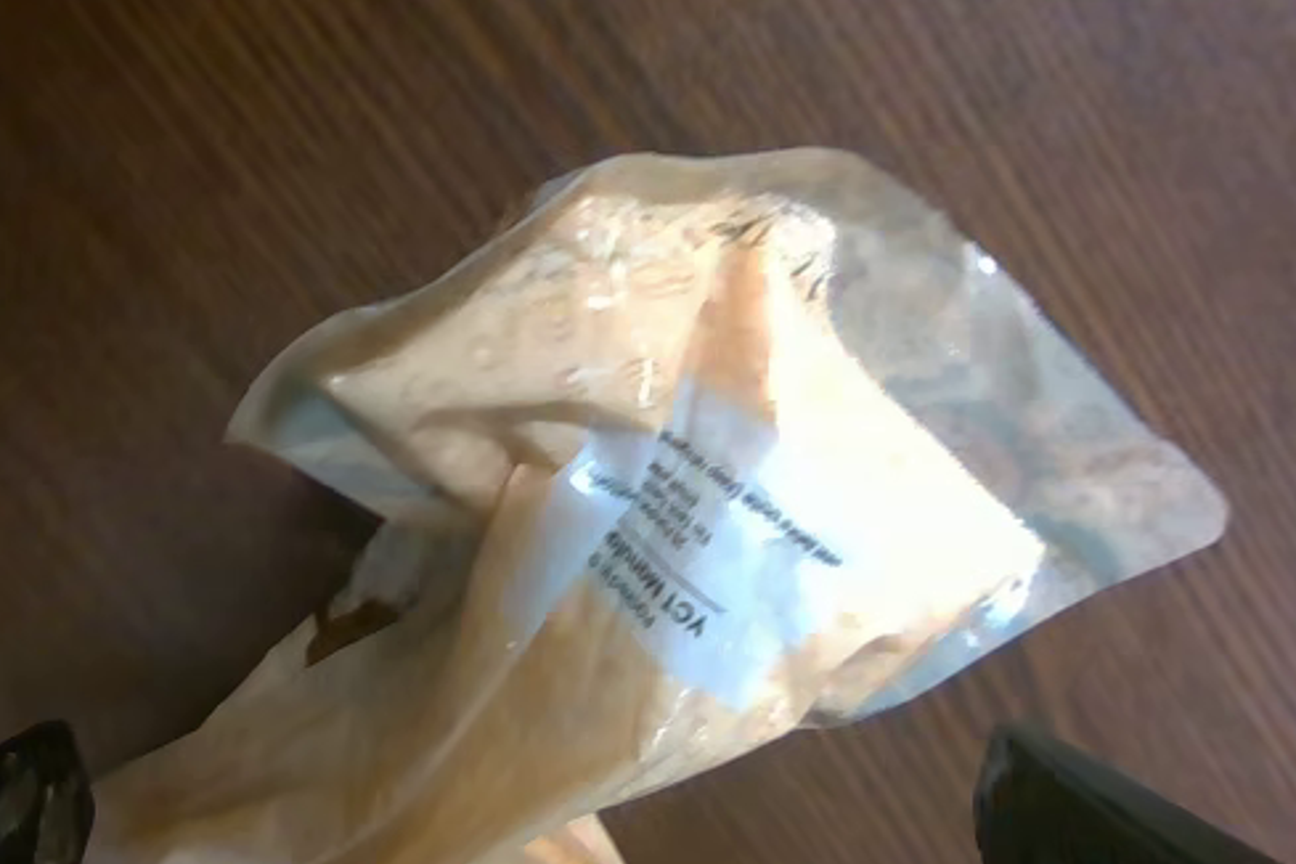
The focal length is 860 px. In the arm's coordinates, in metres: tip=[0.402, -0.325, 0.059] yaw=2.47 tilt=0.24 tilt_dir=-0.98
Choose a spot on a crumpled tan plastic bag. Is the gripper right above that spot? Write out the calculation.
Crumpled tan plastic bag: at (706, 531)
Going straight down, the gripper lands at: (577, 650)
Offset right in the picture ≈ 0.015 m
Offset up in the picture ≈ 0.018 m
Picture right, in the arm's axes = (cos(yaw), sin(yaw)) = (cos(2.47), sin(2.47)) = (-0.783, 0.622)
Picture up, in the arm's axes = (-sin(yaw), cos(yaw)) = (-0.622, -0.783)
Move = offset right × picture right + offset up × picture up = 0.015 × (-0.783, 0.622) + 0.018 × (-0.622, -0.783) = (-0.023, -0.005) m
Target = tip + move = (0.402, -0.325) + (-0.023, -0.005) = (0.379, -0.330) m
Length of the move = √((-0.023)² + (-0.005)²) = 0.024 m
Lined up (within 0.02 m)? 0.024 ≥ 0.02, so no
